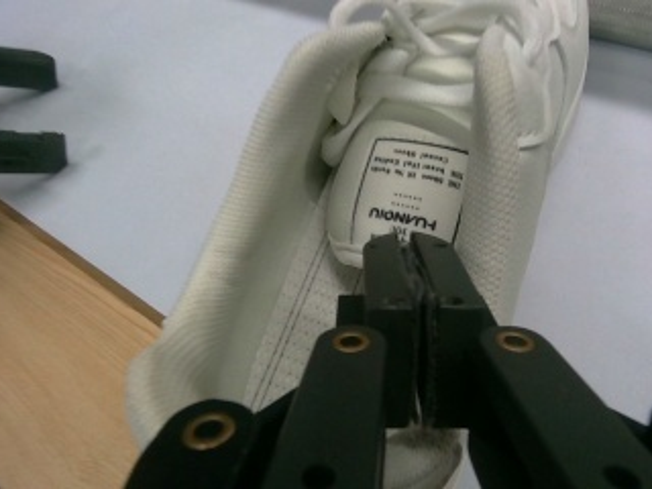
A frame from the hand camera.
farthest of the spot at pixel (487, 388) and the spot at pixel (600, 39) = the spot at pixel (600, 39)
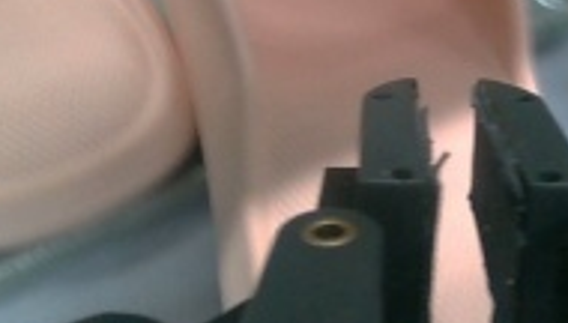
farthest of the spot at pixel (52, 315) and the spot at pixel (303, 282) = the spot at pixel (52, 315)
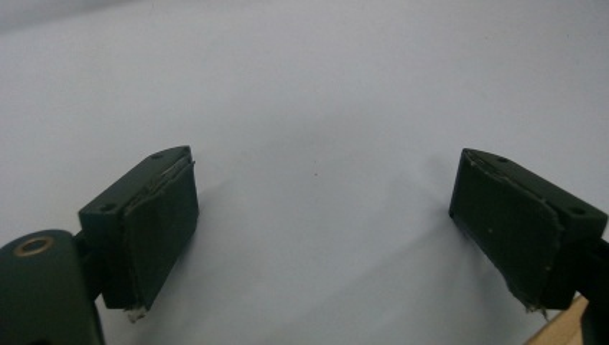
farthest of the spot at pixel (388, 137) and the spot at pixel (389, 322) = the spot at pixel (388, 137)
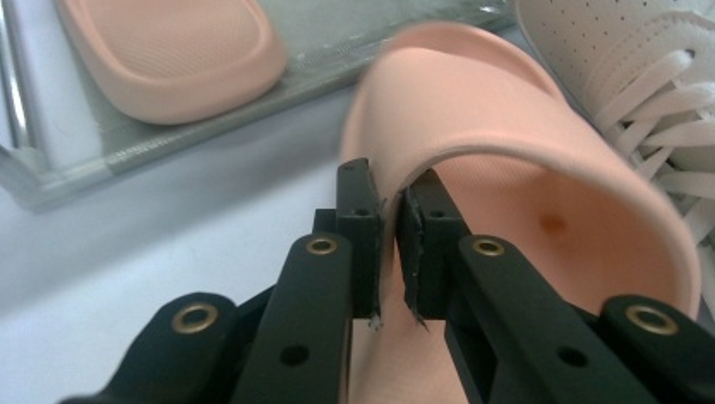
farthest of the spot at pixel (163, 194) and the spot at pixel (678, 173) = the spot at pixel (163, 194)
